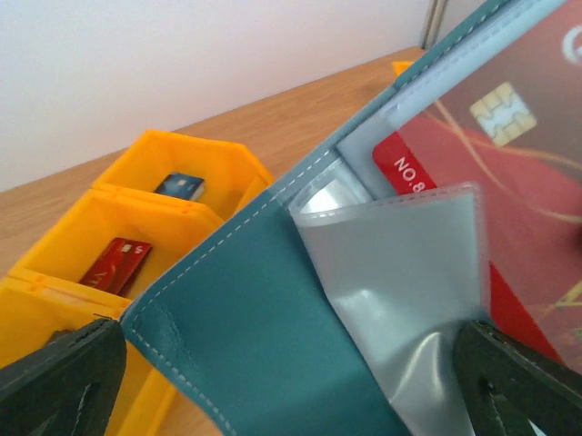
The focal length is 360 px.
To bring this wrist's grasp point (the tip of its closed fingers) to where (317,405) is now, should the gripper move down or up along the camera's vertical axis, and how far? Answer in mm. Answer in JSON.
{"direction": "down", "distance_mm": 20}

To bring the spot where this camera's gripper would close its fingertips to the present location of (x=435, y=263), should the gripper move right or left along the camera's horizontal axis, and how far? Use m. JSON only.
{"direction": "right", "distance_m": 0.034}

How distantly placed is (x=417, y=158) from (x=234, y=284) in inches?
2.06

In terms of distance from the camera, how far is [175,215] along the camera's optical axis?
37.0 cm

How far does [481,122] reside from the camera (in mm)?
75

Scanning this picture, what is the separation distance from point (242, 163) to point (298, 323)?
0.38 meters

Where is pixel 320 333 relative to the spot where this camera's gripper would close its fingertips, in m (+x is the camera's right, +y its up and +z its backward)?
(0.008, 0.003, 0.002)

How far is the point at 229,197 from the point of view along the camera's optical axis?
48.8 cm

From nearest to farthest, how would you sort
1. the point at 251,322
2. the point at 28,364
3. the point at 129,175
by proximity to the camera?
the point at 28,364
the point at 251,322
the point at 129,175

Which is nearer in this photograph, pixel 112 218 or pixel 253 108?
pixel 112 218

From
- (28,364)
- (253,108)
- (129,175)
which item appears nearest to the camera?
(28,364)

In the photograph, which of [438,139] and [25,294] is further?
[25,294]

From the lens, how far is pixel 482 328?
0.09 meters

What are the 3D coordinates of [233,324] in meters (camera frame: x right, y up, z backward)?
(-0.014, -0.028, -0.090)

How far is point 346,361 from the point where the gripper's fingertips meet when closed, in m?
0.02

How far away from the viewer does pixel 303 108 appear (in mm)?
648

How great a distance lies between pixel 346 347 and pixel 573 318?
2.07 inches

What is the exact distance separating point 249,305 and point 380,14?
78.7 cm

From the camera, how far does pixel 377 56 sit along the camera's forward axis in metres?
0.79

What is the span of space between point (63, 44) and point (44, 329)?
0.34 metres

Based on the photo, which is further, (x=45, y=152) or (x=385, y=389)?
(x=45, y=152)

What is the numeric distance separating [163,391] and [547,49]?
318mm

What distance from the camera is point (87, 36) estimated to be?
0.45 m

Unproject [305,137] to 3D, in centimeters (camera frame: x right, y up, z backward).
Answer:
(2.8, 12.8, -58.7)

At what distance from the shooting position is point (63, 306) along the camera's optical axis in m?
0.30

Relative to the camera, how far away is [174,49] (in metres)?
0.53

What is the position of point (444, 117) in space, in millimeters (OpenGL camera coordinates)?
(34, 21, -77)
